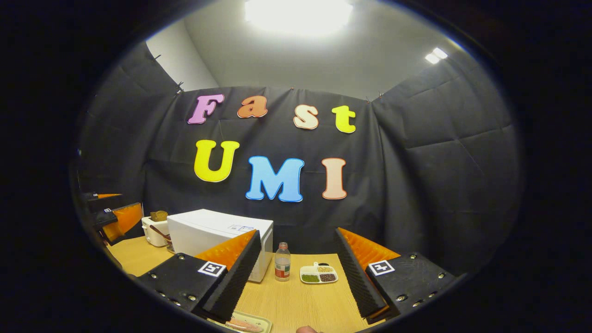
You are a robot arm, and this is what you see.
How far is it from the microwave at (217, 236) over to the small bottle at (282, 263), in mm? Use a full sentence. Measured in 3D, the distance from the microwave at (217, 236) to the small bottle at (282, 263) is 262 millimeters.
Camera distance of the spot at pixel (391, 111), in mm? Use a full sentence. Relative to the camera, the spot at pixel (391, 111) sits at a depth of 792 millimeters.
I need the depth offset of the spot at pixel (286, 204) relative to the small bottle at (282, 263), please. Use mm. Use a full sentence. With the small bottle at (282, 263) set to zero depth, the spot at pixel (286, 204) sits at 473 millimeters.
What's the depth to the microwave at (217, 236), in mm? Use a full sentence. The distance from the camera to the microwave at (217, 236) is 401 millimeters.
What distance separates the spot at pixel (387, 212) from the camera, in mm? Use a full sentence. From where the picture was taken, the spot at pixel (387, 212) is about 768 millimeters away.
Estimate depth: the spot at pixel (364, 114). Use mm. Use a full sentence. The distance from the camera to the spot at pixel (364, 114) is 1045 millimeters.
